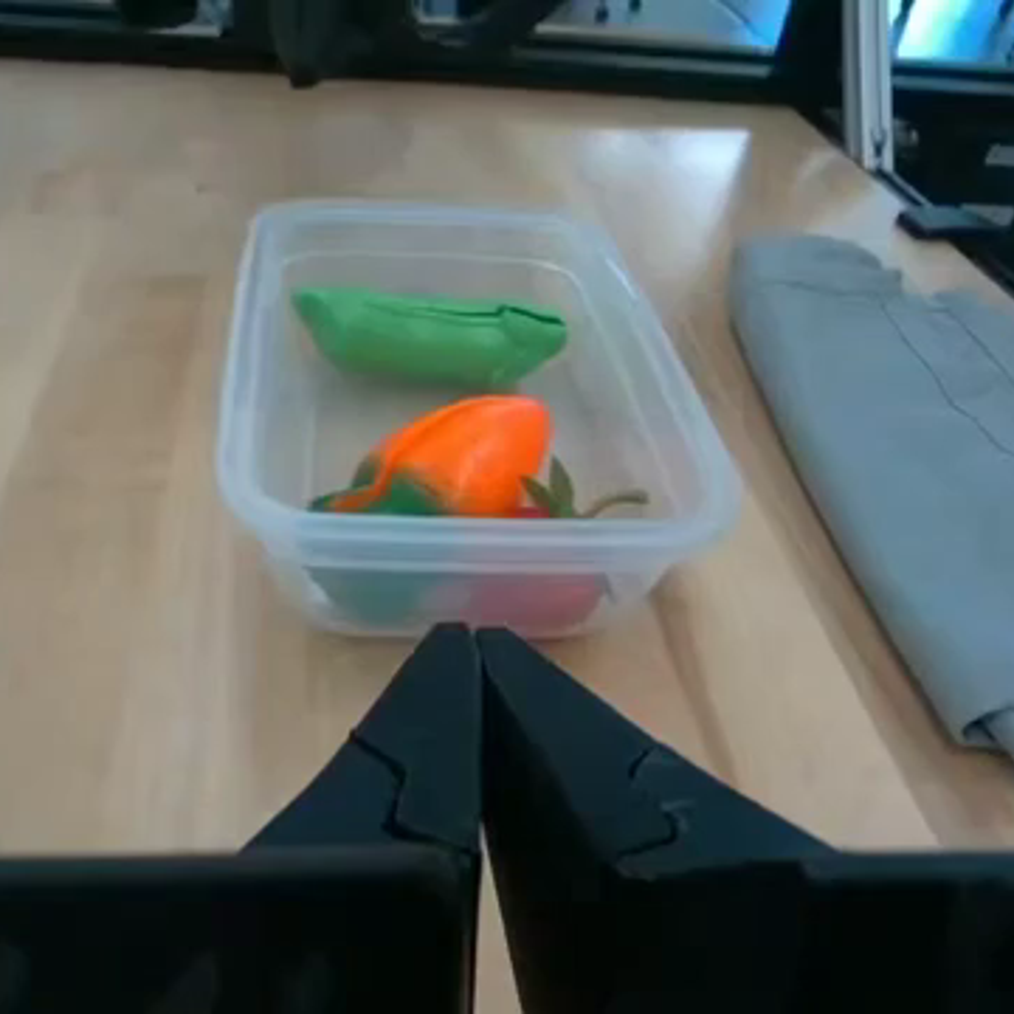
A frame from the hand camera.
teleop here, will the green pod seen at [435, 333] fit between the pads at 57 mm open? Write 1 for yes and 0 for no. 1
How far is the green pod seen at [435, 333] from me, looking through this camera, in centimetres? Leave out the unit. 30.7
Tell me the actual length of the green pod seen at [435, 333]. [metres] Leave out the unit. 0.086
